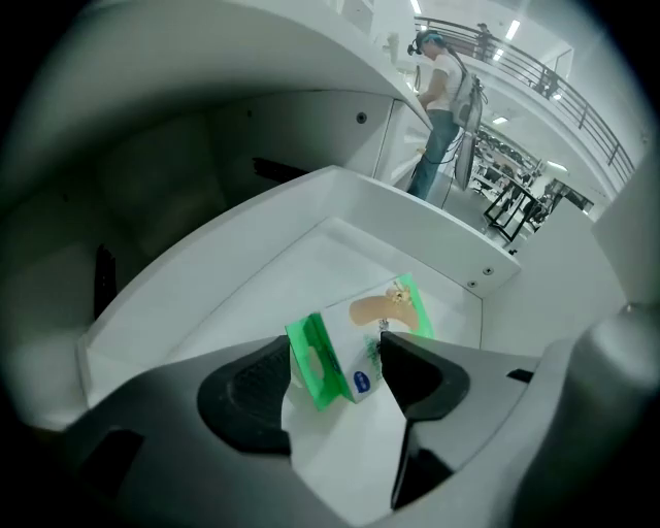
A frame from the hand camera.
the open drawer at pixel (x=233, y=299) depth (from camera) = 14.6 centimetres
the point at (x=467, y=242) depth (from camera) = 15.7 centimetres
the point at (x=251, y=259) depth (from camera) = 15.0 centimetres
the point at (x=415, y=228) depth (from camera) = 19.2 centimetres
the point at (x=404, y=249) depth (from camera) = 21.9 centimetres
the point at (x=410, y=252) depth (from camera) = 21.6 centimetres
